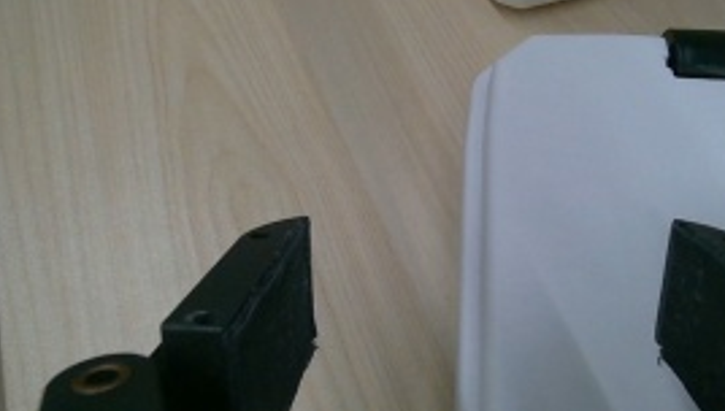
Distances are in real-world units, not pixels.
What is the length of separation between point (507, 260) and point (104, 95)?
0.150 meters

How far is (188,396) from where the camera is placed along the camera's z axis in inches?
2.79

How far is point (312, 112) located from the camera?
199 millimetres

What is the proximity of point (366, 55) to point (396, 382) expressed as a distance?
114 mm

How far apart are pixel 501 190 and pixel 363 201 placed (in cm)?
4.8

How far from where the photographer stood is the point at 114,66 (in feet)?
0.709

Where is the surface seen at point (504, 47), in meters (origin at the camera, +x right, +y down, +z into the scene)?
(0.051, -0.056, 0.205)

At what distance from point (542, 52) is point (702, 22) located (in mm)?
84

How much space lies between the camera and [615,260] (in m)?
0.134

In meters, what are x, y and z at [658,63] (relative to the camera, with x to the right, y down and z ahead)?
(0.084, -0.041, 0.159)

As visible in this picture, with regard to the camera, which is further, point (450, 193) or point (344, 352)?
point (450, 193)

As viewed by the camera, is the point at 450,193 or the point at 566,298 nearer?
the point at 566,298

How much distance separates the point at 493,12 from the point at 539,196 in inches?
3.82

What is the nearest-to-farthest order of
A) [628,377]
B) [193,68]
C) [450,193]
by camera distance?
[628,377] → [450,193] → [193,68]

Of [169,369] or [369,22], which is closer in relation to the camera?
[169,369]

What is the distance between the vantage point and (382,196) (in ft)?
0.593

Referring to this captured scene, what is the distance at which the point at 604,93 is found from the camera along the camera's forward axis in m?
0.157

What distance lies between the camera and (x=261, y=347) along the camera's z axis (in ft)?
0.257

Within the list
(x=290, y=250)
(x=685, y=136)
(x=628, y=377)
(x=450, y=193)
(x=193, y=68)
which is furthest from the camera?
(x=193, y=68)

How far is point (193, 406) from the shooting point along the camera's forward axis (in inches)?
2.80

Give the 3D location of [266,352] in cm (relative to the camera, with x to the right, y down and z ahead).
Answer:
(-1.3, 2.0, 8.0)

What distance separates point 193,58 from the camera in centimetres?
21.5
